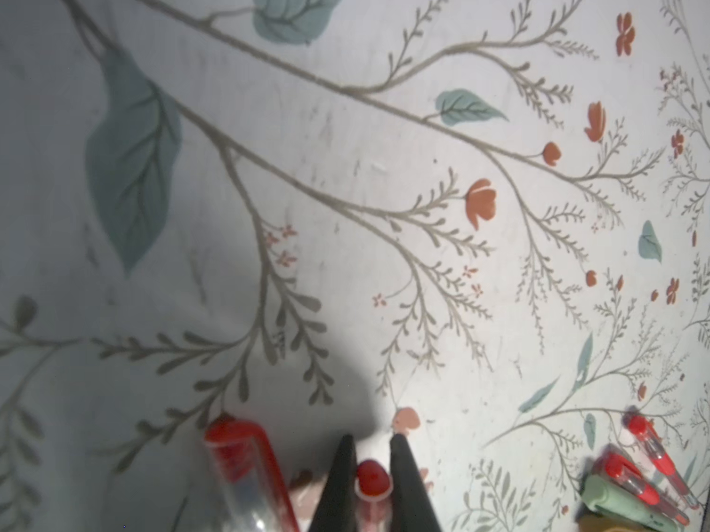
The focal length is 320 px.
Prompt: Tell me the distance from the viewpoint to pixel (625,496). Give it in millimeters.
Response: 162

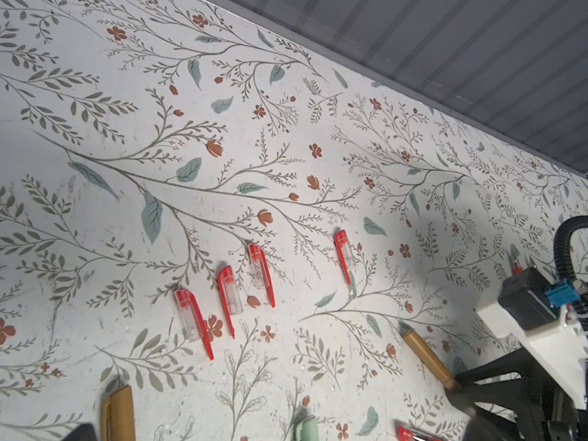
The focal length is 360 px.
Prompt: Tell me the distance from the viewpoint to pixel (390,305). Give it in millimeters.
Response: 364

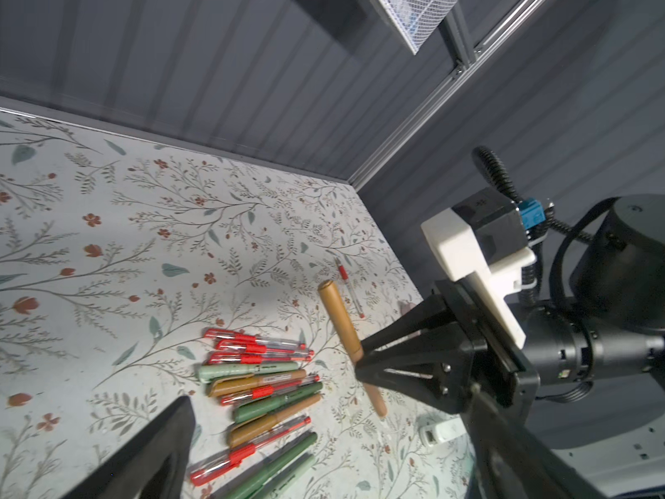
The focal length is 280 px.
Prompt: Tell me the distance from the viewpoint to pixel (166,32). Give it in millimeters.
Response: 375

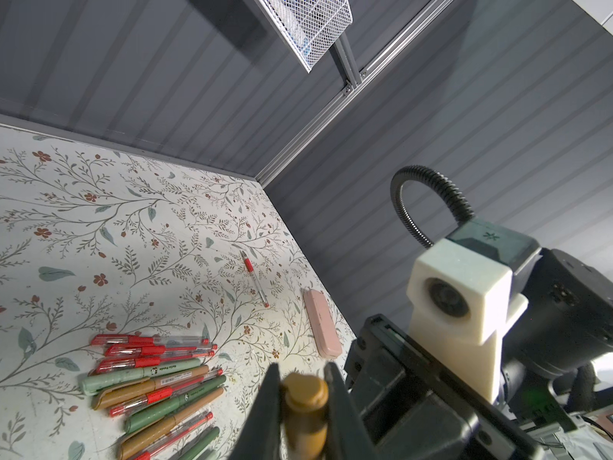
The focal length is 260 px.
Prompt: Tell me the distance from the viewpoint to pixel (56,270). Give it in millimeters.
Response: 292

